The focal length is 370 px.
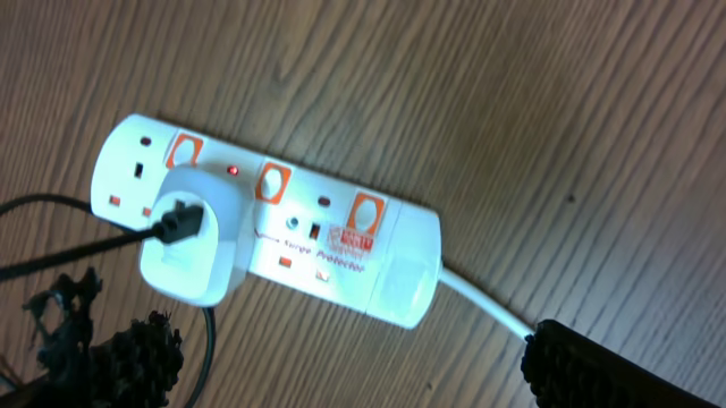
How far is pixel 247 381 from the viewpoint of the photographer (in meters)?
0.245

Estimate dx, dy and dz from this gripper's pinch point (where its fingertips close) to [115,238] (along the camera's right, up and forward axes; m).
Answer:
(-0.089, 0.021, 0.039)

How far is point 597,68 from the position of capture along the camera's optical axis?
19.7 cm

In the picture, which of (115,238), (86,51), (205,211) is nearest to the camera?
(115,238)

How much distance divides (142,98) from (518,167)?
0.234 metres

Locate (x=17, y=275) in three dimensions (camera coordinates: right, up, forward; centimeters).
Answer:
(-10.8, -2.3, 11.5)

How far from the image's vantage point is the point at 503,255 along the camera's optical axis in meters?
0.215

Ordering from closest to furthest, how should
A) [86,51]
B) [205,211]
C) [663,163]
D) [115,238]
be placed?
[115,238]
[205,211]
[663,163]
[86,51]

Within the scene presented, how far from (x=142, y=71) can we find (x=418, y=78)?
171 millimetres

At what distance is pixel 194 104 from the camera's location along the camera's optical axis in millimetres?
228

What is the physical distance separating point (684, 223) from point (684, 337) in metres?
0.065

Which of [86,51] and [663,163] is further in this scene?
[86,51]

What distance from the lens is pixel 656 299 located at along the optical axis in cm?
20.7

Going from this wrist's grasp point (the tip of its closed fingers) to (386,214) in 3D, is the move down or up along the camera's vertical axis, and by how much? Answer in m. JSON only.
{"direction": "up", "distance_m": 0.028}

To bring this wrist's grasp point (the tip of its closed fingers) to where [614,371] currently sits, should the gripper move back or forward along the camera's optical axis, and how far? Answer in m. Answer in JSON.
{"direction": "back", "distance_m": 0.028}

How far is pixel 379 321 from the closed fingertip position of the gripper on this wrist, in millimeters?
140

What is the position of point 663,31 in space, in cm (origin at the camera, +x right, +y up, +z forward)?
(15.9, 9.0, 19.1)

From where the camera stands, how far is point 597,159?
202mm

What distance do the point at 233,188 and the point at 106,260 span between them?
13.7 centimetres

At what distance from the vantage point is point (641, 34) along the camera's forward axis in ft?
0.632

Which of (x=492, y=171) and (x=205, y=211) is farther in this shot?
(x=492, y=171)

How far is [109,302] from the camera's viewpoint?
250 mm

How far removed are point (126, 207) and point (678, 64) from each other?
31.4cm

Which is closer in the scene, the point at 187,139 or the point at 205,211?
the point at 205,211

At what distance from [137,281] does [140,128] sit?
105 millimetres

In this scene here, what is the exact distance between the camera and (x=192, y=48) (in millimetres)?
224

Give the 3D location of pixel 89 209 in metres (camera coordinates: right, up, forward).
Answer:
(-0.181, -0.005, 0.243)
